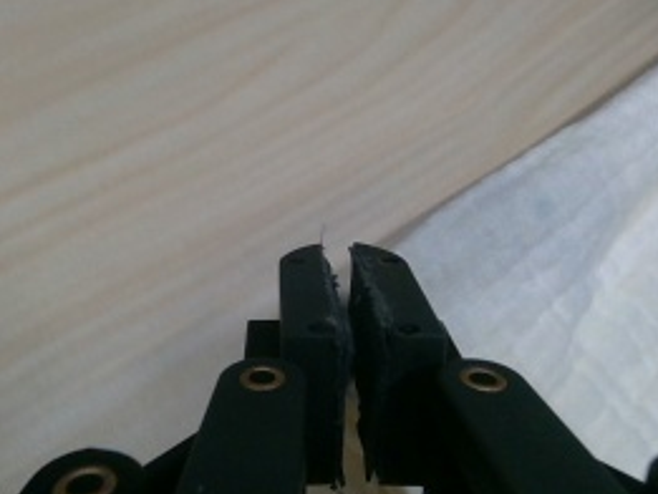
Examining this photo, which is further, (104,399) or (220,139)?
(220,139)

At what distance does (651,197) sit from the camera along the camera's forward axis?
183 millimetres

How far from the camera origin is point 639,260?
6.64 inches

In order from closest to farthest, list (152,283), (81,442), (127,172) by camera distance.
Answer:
(81,442)
(152,283)
(127,172)

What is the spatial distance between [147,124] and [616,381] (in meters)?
0.160

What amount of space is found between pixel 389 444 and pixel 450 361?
1.6cm

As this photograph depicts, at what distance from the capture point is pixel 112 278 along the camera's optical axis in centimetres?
15.4

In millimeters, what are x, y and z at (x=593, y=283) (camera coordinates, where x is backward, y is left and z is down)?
(-160, -75, 10)

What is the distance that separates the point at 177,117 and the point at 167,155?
18 mm

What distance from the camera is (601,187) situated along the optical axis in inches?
7.20

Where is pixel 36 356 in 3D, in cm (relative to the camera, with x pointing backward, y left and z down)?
(-14.0, 7.8, 2.9)

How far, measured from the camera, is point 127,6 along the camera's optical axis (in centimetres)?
22.0

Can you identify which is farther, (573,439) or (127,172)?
(127,172)

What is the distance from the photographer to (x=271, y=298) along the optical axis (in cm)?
15.4

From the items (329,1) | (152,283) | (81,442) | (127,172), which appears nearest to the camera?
(81,442)

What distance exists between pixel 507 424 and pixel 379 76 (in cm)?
16.4

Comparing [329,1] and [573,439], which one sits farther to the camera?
[329,1]

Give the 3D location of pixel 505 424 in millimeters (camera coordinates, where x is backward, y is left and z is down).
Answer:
(-65, -20, 21)

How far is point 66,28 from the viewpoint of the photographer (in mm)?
210

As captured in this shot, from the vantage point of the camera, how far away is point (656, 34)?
0.229 metres

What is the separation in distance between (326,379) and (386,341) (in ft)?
0.034

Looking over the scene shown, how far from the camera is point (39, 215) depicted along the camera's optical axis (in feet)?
0.536

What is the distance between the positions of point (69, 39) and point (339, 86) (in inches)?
4.22
